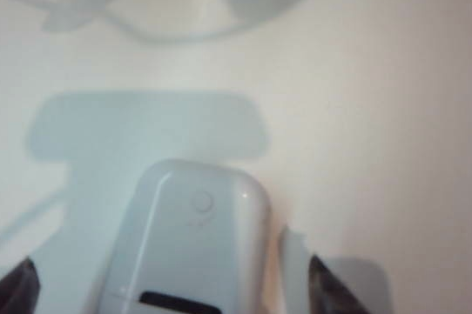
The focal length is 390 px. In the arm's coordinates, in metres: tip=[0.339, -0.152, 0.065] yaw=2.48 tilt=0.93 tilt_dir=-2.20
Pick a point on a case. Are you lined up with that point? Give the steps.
Case: at (186, 240)
Where the gripper would land if it went straight down: (176, 275)
Gap right in the picture ≈ 0.002 m
Gap up in the picture ≈ 0.009 m
Picture right, in the arm's axes = (cos(yaw), sin(yaw)) = (cos(2.48), sin(2.48)) = (-0.789, 0.614)
Picture up, in the arm's axes = (-sin(yaw), cos(yaw)) = (-0.614, -0.789)
Move = gap right × picture right + gap up × picture up = 0.002 × (-0.789, 0.614) + 0.009 × (-0.614, -0.789) = (-0.007, -0.006) m
Goal = tip + move = (0.339, -0.152) + (-0.007, -0.006) = (0.332, -0.158) m
Distance to move = √((-0.007)² + (-0.006)²) = 0.009 m
Lined up (within 0.02 m)? 0.009 < 0.02, so yes
